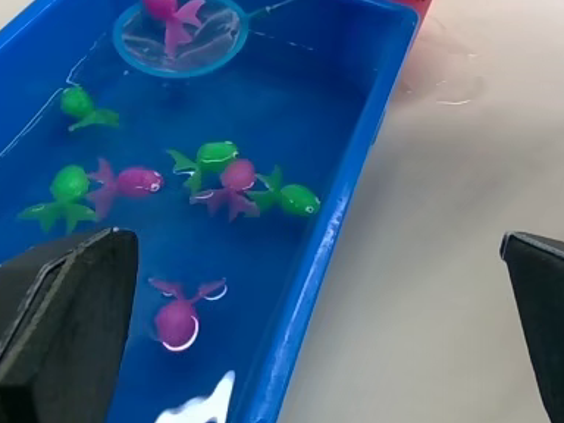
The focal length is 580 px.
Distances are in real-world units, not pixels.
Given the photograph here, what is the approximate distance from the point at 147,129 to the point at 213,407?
0.519ft

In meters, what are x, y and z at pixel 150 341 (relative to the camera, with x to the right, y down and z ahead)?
(-0.057, 0.056, 0.251)

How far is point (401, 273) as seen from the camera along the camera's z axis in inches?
11.82

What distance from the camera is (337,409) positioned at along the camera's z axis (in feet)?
0.830

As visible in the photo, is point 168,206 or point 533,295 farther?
point 168,206

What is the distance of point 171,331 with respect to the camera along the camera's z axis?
0.250 metres

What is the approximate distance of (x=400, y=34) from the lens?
1.026 feet

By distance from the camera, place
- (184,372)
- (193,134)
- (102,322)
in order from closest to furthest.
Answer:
(102,322)
(184,372)
(193,134)

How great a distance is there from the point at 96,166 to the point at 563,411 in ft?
0.886

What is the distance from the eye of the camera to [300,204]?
0.297 m

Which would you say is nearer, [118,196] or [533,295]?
[533,295]

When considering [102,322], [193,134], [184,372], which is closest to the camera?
[102,322]

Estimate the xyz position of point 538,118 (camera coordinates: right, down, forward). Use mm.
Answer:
(188, -68, 414)

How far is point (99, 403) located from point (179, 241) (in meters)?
0.207

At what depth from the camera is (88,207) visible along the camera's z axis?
0.288m

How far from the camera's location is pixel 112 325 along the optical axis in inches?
3.31

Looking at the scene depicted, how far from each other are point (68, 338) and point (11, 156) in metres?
0.262

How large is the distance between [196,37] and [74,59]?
7.3cm

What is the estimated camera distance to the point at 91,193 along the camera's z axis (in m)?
0.292

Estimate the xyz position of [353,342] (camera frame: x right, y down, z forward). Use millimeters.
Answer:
(34, 62, 271)

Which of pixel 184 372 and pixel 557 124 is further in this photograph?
pixel 557 124

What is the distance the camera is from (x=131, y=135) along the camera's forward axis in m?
0.321

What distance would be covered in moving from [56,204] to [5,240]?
0.028m
